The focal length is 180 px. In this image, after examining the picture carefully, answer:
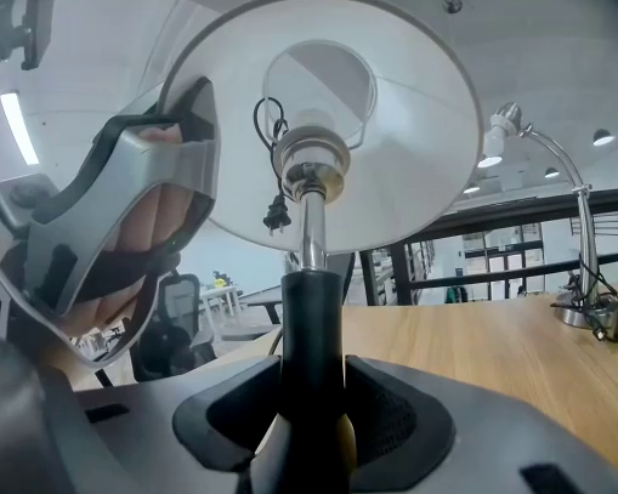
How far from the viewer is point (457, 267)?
5811 millimetres

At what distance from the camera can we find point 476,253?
549.2 centimetres

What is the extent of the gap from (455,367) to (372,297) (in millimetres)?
593

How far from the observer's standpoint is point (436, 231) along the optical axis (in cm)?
58.5

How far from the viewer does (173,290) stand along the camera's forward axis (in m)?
0.897

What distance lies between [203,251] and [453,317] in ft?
19.985

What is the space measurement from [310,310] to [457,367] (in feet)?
0.962

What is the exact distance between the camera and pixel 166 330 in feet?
2.682

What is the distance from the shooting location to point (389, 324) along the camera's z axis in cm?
42.5

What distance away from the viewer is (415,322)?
39.9cm

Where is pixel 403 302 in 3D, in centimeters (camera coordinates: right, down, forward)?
(40.1, 23.0, 69.8)

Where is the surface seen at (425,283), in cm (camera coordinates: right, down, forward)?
(46.1, 13.6, 64.2)

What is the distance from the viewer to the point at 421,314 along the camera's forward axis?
1.414 ft
